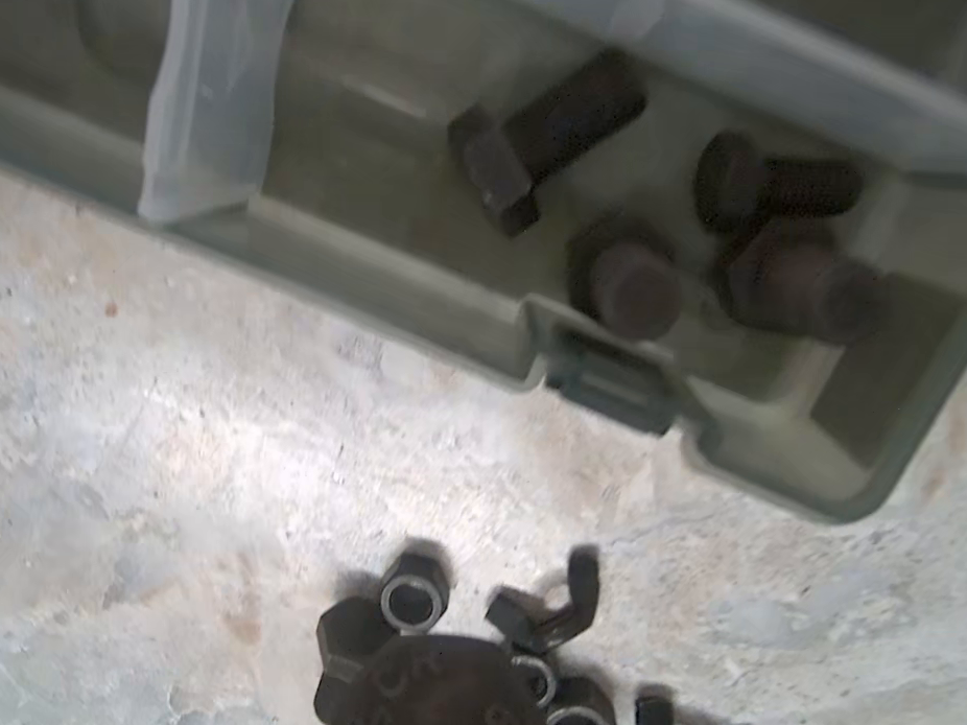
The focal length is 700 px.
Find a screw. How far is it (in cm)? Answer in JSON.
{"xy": [748, 188], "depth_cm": 15.1}
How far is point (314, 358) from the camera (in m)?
0.189
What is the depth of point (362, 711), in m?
0.082
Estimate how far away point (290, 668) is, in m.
0.217
